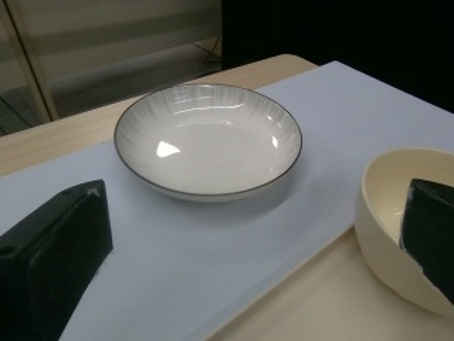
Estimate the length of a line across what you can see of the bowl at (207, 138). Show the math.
Actual span ≈ 17.2 cm
Edge pixels: (115, 142), (301, 142)
Span in the image = 301 - 115 = 186 px
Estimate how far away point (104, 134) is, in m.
0.369
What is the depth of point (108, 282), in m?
0.213
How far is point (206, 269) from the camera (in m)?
0.225
